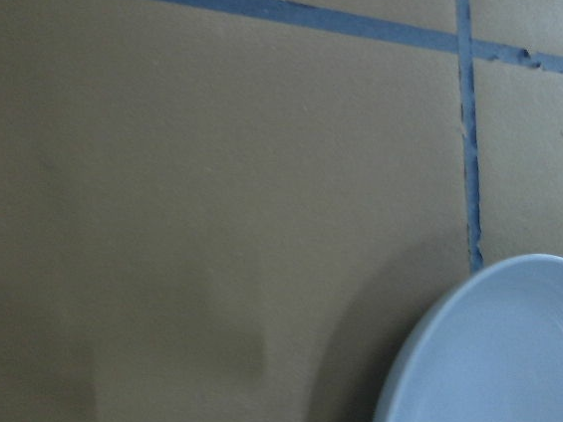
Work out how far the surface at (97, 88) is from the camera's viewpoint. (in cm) 16.2 cm.
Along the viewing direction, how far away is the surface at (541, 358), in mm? 255 mm.
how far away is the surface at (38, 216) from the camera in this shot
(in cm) 15.2 cm.
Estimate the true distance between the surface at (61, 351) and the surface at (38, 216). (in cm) 4.6 cm.
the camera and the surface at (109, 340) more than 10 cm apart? Yes.
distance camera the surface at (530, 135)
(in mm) 264 mm.
